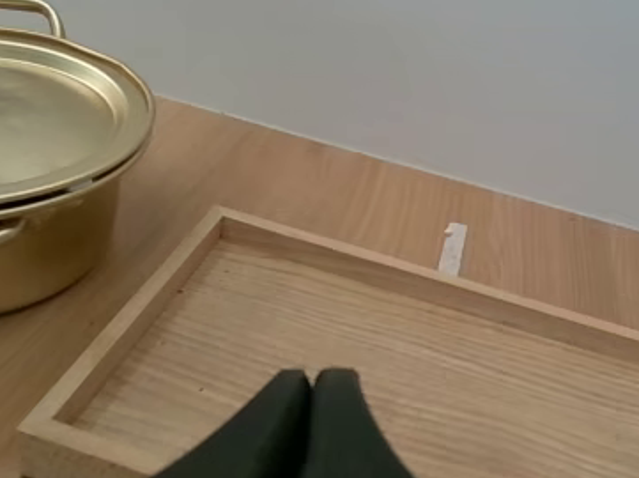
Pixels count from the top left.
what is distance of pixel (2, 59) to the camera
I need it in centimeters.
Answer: 37.3 cm
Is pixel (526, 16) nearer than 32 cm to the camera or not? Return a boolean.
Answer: false
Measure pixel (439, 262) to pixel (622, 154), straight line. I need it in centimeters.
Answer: 15.6 cm
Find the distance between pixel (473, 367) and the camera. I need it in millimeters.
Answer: 319 mm
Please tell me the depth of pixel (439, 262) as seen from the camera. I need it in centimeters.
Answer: 40.0 cm
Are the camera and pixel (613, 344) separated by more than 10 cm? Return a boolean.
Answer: true
